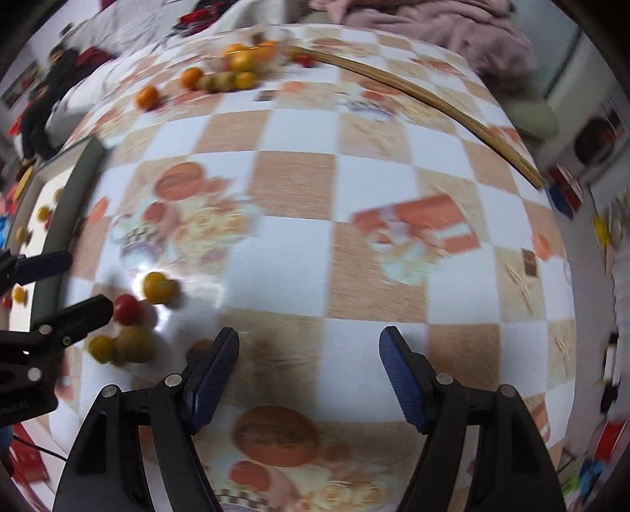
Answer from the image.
* **pixel (221, 193) z-depth:** 16.9 cm
* **pixel (191, 300) depth from viewpoint:** 14.5 cm
* **lens-to-pixel (351, 204) distance:** 16.5 cm
* **pixel (217, 352) camera depth:** 9.3 cm
* **pixel (278, 426) depth value:** 12.0 cm
* **pixel (443, 364) distance from viewpoint:** 13.0 cm
* **depth at pixel (297, 407):** 12.4 cm
